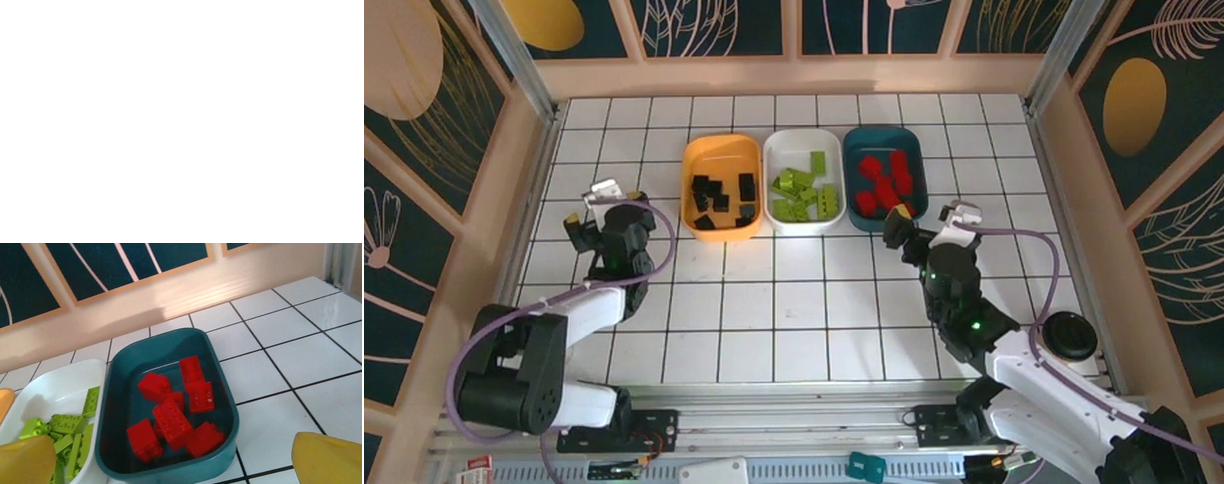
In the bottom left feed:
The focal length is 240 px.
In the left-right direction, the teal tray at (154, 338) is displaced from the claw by 23 mm to the left.
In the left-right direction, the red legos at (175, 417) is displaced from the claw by 9 mm to the right.
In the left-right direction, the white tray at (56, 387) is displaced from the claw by 208 mm to the left.
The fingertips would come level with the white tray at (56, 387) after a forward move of 310 mm.
